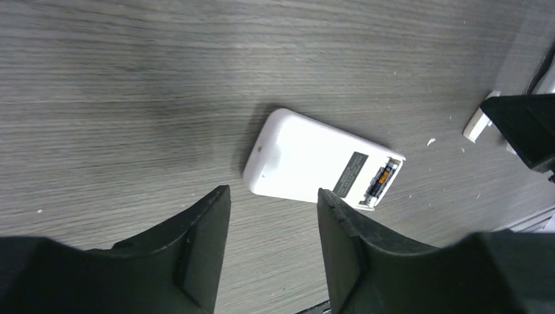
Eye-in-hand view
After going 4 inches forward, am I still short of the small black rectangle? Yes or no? no
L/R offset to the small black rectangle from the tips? 2.2 inches right
